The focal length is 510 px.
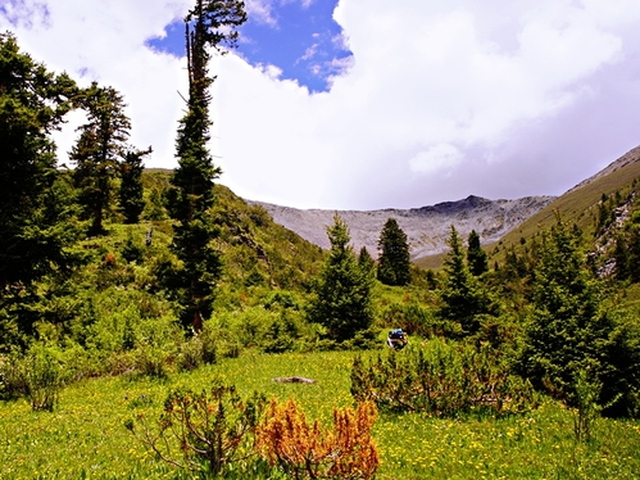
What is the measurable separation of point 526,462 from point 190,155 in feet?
64.6

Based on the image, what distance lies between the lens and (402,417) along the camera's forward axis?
12.1 m

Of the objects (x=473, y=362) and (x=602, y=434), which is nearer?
(x=602, y=434)

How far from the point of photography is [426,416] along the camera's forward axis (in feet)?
40.2

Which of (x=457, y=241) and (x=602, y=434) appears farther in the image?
(x=457, y=241)

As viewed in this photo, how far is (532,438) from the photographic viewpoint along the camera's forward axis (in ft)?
34.7

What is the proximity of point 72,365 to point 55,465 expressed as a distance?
10.4 meters

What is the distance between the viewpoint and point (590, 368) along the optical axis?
1390cm

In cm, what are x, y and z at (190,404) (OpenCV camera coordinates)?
(-217, 276, 806)

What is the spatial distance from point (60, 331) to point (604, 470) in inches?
734

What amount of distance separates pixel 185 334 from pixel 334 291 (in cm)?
802

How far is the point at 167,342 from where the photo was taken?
19938mm

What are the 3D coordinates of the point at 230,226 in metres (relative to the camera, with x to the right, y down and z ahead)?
(-9.70, -1.38, 52.93)

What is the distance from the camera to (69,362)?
17.5m

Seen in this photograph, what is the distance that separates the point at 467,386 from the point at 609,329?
4.44 m

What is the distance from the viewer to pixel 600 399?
14.3 metres

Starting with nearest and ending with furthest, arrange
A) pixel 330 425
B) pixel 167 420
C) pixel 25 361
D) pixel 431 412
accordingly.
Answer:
pixel 167 420
pixel 330 425
pixel 431 412
pixel 25 361

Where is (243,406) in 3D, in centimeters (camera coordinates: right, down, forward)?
(-126, 270, 797)

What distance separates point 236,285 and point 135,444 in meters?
30.6

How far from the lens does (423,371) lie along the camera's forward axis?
42.8 ft

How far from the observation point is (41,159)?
20566 millimetres

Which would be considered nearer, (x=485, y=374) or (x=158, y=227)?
(x=485, y=374)

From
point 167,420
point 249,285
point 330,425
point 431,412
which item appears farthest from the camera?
point 249,285
